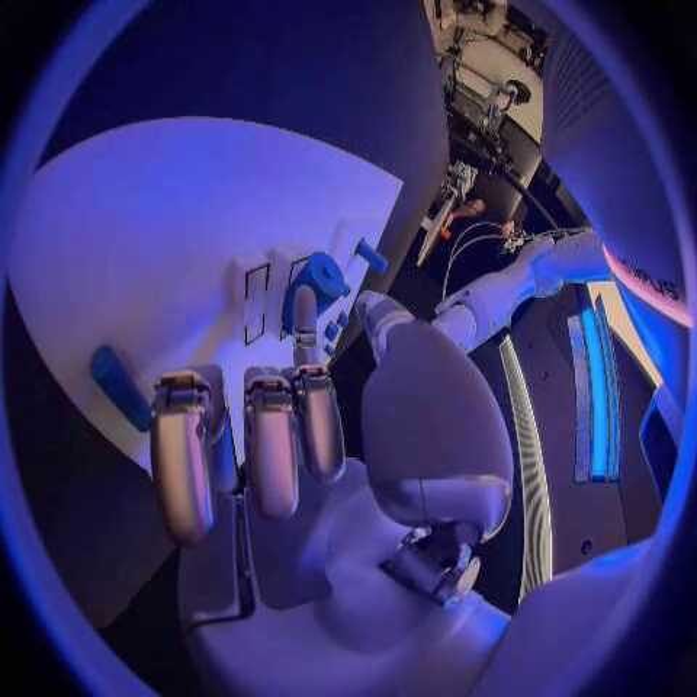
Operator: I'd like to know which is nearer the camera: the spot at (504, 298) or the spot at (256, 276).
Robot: The spot at (256, 276)
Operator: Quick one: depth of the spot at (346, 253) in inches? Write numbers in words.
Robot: Nine inches
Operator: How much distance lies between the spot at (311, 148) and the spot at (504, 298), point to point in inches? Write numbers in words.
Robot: Eighteen inches
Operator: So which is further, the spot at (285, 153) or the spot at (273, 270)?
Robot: The spot at (273, 270)
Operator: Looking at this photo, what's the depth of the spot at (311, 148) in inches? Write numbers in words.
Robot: Four inches
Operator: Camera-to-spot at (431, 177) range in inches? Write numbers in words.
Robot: Sixteen inches
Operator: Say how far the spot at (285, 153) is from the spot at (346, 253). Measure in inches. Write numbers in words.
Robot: Six inches
